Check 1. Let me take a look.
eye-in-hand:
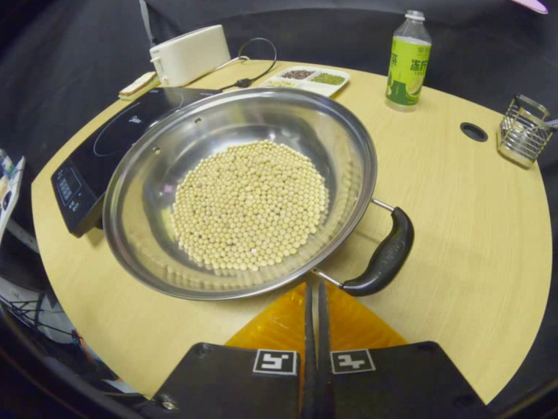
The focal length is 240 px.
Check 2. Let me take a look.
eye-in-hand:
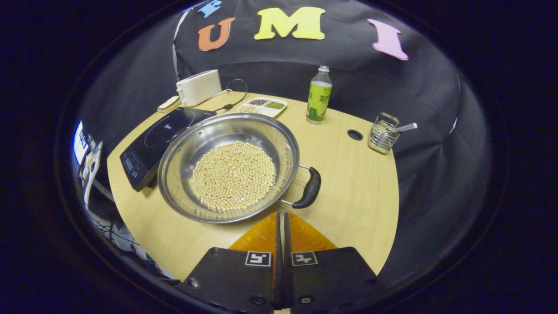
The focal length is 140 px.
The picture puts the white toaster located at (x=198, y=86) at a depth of 18.4 in.
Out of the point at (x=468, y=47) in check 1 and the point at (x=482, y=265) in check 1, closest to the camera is the point at (x=482, y=265) in check 1.
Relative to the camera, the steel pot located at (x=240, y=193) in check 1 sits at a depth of 9.7 in.
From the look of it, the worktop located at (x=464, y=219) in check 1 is 7.9 in from the camera.
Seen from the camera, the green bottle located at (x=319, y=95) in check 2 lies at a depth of 13.4 in.
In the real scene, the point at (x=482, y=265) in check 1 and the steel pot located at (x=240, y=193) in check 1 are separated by 10.7 in, point to point.
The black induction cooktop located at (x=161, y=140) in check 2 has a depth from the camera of 11.3 in.
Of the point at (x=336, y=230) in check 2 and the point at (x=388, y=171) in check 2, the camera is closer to the point at (x=336, y=230) in check 2.
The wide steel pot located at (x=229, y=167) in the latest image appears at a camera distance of 10.3 in.
